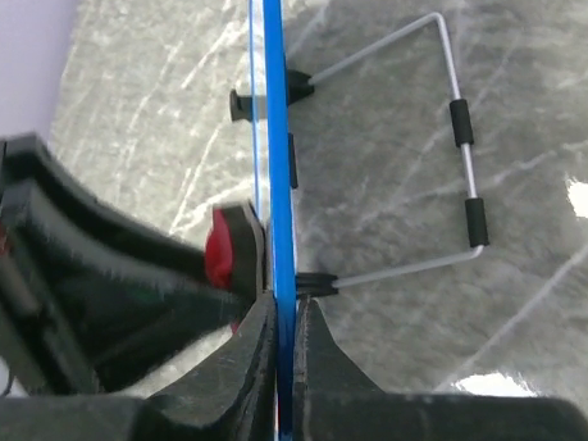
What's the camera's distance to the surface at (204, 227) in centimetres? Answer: 45 cm.
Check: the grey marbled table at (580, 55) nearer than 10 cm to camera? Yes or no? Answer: No.
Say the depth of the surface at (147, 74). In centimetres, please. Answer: 55 cm.
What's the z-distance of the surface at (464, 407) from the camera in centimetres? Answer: 3 cm.
